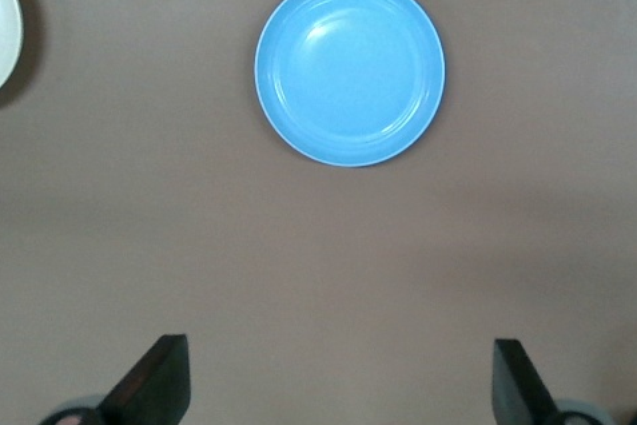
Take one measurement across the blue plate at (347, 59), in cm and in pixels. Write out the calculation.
Real span ≈ 19.9 cm
Edge pixels: (255, 70), (444, 70)
Apparent span = 444 − 255 = 189 px
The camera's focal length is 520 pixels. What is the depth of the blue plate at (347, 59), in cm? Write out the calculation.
Depth = focal length × real span / apparent span = 520 × 19.9 / 189 = 54.8 cm
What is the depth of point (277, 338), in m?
0.624
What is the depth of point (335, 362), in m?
0.632
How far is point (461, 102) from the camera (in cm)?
57.1
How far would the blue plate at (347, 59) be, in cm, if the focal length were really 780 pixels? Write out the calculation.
Depth = focal length × real span / apparent span = 780 × 19.9 / 189 = 82.1 cm
